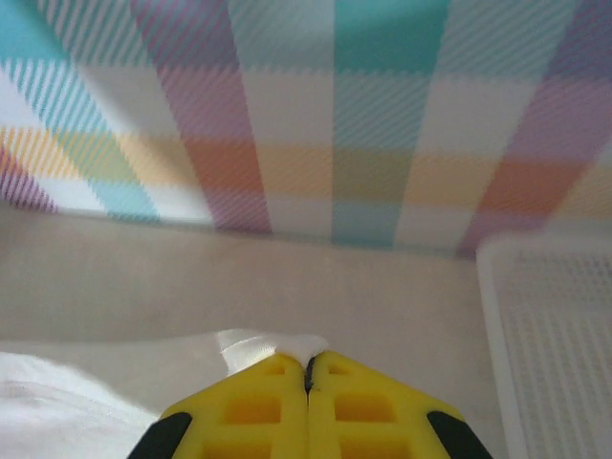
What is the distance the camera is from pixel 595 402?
15.51 inches

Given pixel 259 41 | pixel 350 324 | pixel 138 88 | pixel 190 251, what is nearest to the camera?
pixel 259 41

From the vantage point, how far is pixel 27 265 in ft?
1.768

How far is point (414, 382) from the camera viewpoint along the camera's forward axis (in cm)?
42.0

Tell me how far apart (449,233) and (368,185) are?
0.460ft

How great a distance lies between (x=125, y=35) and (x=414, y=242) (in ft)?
1.368

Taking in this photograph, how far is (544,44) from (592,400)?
36.2cm

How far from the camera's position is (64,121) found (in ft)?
1.448

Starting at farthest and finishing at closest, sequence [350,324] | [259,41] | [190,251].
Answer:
[190,251] → [350,324] → [259,41]

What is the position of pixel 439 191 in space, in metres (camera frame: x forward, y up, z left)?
(0.440, 0.046, -0.162)

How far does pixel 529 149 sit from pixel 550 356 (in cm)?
23.6

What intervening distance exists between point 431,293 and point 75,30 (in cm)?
48.0

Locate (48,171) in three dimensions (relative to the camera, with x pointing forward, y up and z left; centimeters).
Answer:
(52.5, 8.4, 35.7)

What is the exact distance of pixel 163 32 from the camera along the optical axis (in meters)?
0.333

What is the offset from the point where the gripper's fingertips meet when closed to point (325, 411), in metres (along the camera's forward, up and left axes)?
(-0.028, 0.004, -0.003)

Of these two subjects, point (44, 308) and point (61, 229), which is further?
point (61, 229)

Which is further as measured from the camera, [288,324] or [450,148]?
[288,324]

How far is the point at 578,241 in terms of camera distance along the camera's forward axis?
396mm

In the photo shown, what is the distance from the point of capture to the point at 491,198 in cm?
43.6

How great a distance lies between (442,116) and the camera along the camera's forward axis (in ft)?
1.175

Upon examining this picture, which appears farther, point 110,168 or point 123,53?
point 110,168

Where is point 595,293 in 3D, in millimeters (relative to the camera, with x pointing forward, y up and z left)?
(443, -74, -350)

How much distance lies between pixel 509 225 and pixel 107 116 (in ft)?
1.635

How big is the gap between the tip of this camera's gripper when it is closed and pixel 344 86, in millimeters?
310

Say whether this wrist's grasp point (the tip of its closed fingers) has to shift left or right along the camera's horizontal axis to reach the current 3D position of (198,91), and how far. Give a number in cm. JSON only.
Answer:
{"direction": "left", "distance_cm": 10.6}

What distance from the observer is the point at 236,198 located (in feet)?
1.661

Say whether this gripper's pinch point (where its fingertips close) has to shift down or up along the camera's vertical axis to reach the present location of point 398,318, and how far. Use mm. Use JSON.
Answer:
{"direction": "down", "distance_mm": 74}
